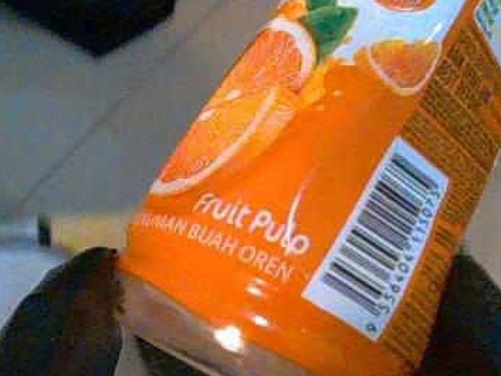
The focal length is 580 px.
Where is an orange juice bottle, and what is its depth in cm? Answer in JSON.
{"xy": [396, 125], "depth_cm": 8.5}
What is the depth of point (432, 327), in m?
0.08
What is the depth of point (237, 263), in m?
0.08
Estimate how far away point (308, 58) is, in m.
0.09
